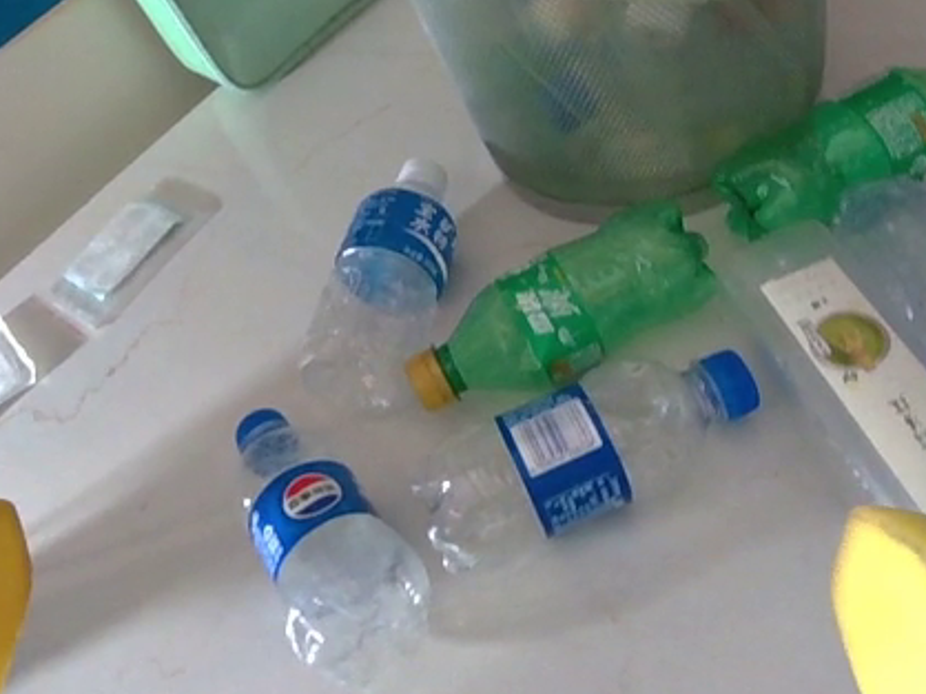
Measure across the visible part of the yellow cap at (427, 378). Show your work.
Physical size ≈ 2.9 cm
Opposite edges: (416, 354), (441, 407)
Size in the image = √((441 - 416)² + (407 - 354)²) = 59 px
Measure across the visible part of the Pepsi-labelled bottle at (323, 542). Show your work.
Physical size ≈ 5.5 cm
Opposite edges: (264, 564), (382, 521)
Size in the image = √((382 - 264)² + (564 - 521)²) = 126 px
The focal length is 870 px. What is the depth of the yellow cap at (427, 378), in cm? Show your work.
Distance from the camera = focal length × physical size / size in the image = 870 × 2.9 / 59 = 42.8 cm
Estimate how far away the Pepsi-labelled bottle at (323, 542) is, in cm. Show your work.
Distance from the camera = focal length × physical size / size in the image = 870 × 5.5 / 126 = 38.0 cm
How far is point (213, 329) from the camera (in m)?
0.578
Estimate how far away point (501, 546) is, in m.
0.377
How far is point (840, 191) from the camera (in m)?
0.421
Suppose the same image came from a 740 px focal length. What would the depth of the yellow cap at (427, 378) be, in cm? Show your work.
Distance from the camera = focal length × physical size / size in the image = 740 × 2.9 / 59 = 36.4 cm
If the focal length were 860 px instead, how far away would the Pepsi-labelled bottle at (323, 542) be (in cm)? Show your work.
Distance from the camera = focal length × physical size / size in the image = 860 × 5.5 / 126 = 37.5 cm
